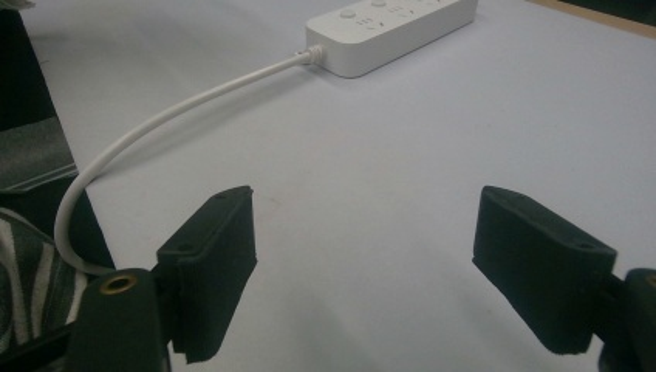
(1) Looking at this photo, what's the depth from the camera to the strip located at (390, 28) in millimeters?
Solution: 285
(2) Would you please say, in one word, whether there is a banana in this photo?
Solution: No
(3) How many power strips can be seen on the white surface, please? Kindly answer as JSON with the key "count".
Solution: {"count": 1}
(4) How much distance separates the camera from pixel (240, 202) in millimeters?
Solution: 88
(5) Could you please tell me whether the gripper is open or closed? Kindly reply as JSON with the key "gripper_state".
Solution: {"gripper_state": "open"}
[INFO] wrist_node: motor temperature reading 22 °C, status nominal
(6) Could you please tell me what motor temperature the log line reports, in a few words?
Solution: 22 °C
